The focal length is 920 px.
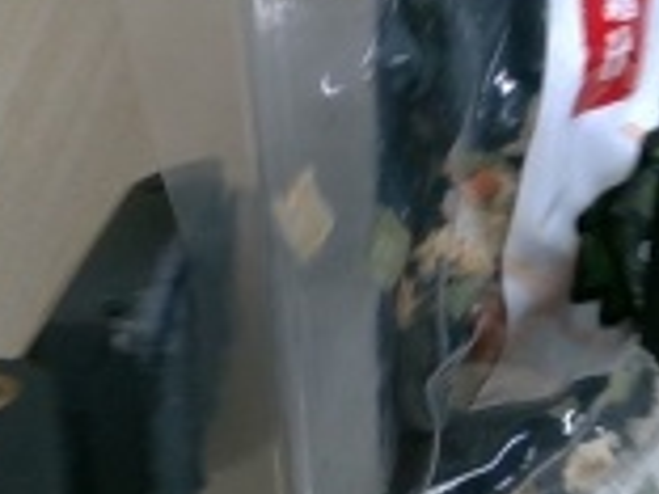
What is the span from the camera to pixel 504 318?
0.319 ft

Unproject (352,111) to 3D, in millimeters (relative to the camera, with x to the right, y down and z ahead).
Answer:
(2, -12, 79)

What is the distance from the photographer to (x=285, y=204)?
7.9 cm

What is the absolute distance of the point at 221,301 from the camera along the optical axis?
0.091 metres

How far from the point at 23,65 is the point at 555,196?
94 mm

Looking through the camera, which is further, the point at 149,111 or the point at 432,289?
the point at 149,111

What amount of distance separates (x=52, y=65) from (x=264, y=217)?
3.40 inches

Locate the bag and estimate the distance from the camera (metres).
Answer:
(521,90), 0.089 metres

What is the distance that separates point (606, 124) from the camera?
96 millimetres

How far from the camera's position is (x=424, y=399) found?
9.5cm

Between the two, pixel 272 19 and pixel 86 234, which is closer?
pixel 272 19

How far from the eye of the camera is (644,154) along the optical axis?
100 mm

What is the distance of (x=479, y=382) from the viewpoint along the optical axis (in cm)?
9.8

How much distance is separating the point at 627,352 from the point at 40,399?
0.232ft

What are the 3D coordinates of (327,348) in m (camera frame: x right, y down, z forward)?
(0.000, 0.009, 0.086)

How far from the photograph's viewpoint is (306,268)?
8.2cm
